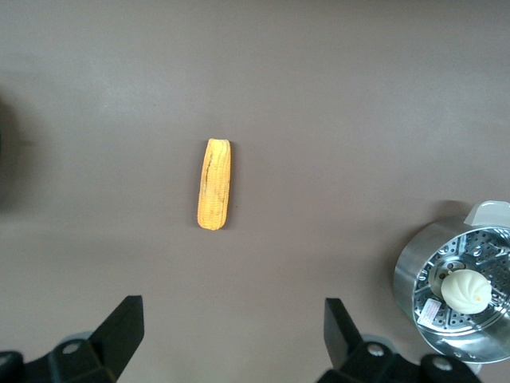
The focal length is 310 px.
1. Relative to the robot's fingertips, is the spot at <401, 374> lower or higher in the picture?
lower
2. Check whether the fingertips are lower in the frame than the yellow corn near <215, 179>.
yes
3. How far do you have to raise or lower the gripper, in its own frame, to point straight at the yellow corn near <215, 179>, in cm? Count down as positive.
-4.0
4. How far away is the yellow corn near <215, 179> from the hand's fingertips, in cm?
36.1
